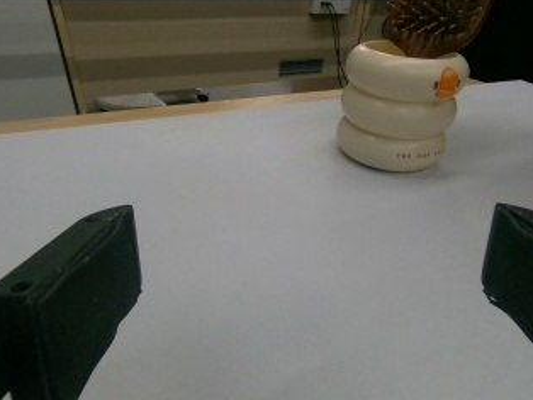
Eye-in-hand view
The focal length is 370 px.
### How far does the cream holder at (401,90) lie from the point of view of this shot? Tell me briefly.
About 28.8cm from the camera.

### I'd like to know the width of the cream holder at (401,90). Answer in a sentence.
I'd put it at 9.5cm.

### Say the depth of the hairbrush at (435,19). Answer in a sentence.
The hairbrush at (435,19) sits about 30.3cm away.

